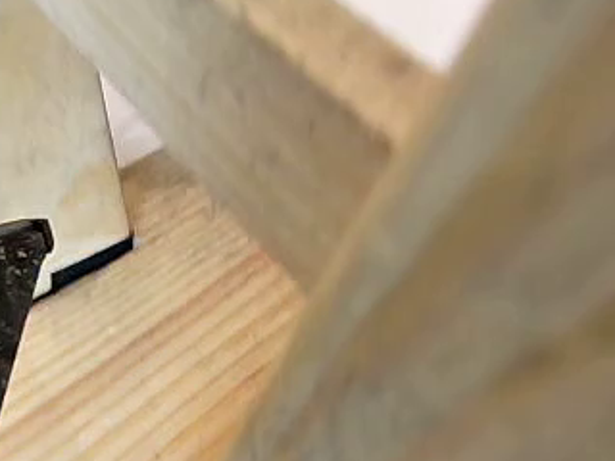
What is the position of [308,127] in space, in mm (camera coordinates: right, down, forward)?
(0, -12, 65)

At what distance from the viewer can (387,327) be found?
0.240 ft

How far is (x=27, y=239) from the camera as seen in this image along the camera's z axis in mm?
91

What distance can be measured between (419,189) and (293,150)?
1.5cm

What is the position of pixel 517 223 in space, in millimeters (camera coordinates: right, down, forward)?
(20, -1, 58)

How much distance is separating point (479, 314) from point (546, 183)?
1.6 cm

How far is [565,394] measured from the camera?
2.42 inches

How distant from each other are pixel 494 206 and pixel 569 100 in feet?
0.039

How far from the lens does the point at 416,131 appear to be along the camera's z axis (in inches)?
2.42

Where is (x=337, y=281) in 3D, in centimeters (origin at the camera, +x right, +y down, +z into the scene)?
(0.4, 0.7, 7.6)

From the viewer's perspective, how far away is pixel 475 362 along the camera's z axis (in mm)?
67

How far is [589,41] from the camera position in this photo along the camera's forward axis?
5.0 cm

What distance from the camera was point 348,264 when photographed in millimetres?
73

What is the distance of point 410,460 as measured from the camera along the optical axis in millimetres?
80

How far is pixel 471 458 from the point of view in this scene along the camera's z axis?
0.072 metres
